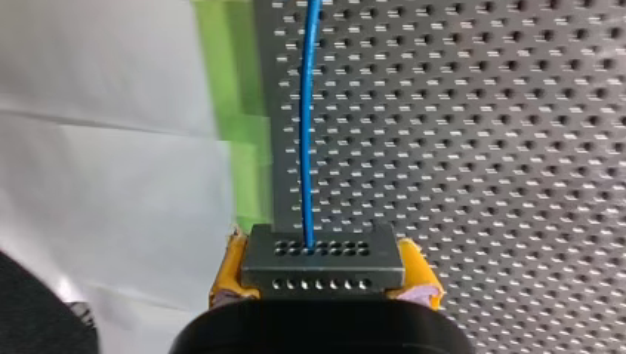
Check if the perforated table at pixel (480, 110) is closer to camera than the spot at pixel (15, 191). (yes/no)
yes
